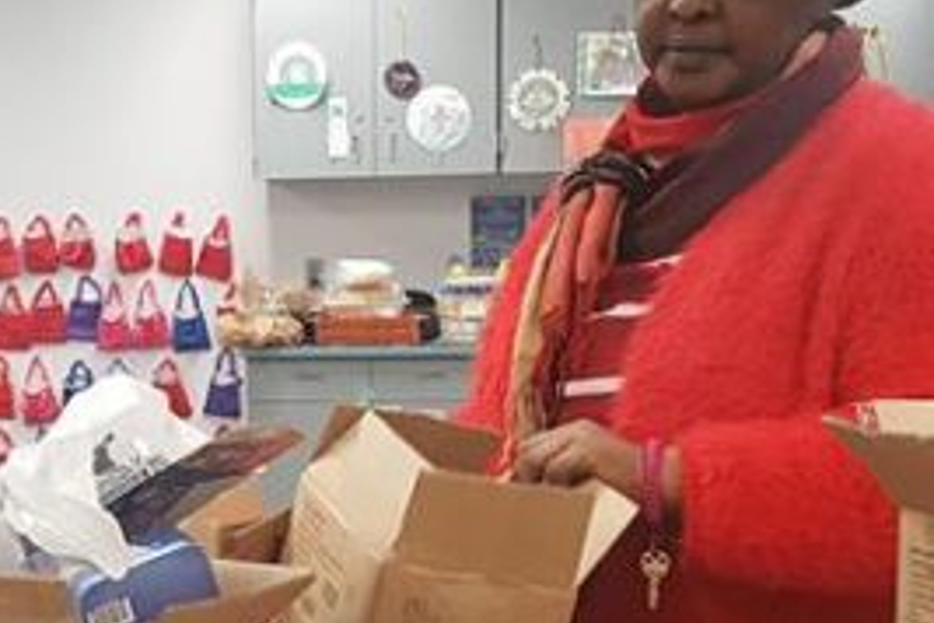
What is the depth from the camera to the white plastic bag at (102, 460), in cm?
127.5
